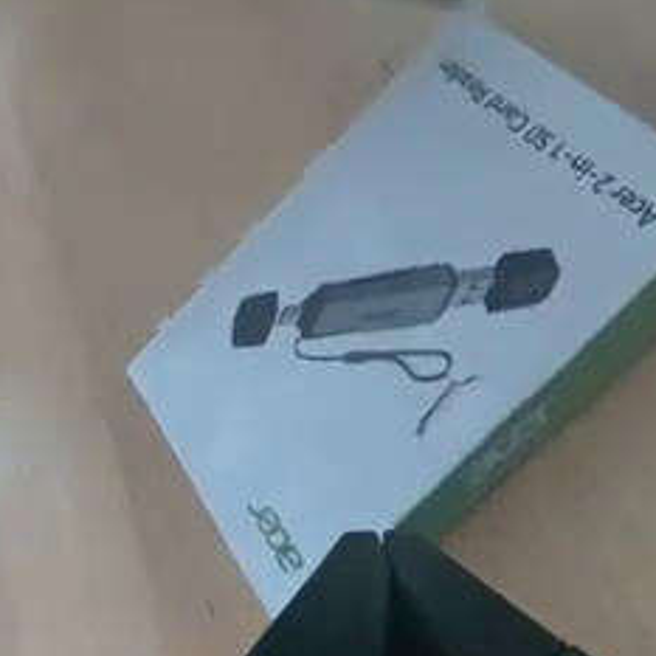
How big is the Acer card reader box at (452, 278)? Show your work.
Real span: about 11.2 cm
Edge pixels: (209, 511), (624, 114)
Span in the image = sqrt((624 - 209)^2 + (511 - 114)^2) = 574 px
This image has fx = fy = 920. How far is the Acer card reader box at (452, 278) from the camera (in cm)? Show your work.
Depth = focal length * real span / span in the image = 920 * 11.2 / 574 = 18.0 cm
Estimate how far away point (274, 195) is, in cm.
23.7
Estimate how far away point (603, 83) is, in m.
0.19
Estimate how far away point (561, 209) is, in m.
0.17
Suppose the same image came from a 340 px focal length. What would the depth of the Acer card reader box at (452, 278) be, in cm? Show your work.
Depth = focal length * real span / span in the image = 340 * 11.2 / 574 = 6.6 cm
